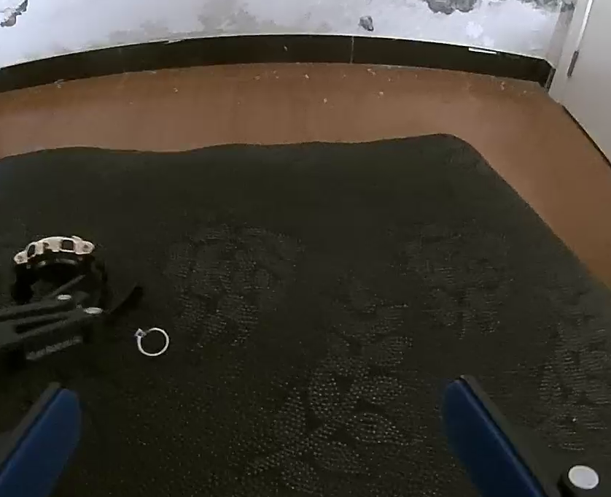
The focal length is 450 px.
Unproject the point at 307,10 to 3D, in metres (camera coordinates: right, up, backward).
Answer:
(0.020, 0.779, -1.318)

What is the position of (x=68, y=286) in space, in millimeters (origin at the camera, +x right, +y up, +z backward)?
(-136, -22, -232)

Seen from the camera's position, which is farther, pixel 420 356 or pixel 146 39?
pixel 146 39

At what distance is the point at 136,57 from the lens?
1.358 meters

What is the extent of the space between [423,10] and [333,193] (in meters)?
1.303

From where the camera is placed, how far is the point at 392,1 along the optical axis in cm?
130.5

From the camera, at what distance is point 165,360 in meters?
0.244

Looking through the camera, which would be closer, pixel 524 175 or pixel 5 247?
pixel 5 247

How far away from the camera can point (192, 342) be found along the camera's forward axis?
0.253 meters

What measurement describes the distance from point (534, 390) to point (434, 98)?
1.282 metres

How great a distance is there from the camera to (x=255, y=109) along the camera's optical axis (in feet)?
4.064

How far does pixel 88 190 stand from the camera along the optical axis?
0.339 metres

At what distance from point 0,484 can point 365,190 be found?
1.059 feet

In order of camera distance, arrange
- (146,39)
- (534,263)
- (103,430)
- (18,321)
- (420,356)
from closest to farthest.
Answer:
(18,321), (103,430), (420,356), (534,263), (146,39)

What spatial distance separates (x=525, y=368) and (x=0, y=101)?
1.760 m

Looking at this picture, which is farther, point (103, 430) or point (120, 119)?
point (120, 119)

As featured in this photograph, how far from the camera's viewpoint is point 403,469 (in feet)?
0.685

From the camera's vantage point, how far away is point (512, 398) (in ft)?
0.777

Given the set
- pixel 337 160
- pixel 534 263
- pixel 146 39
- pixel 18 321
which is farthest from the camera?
pixel 146 39

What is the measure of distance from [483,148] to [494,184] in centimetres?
90.9

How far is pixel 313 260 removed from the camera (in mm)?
300

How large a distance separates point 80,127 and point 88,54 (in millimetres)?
355

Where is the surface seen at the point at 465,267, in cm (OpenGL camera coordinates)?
(11.4, -1.3, -30.4)
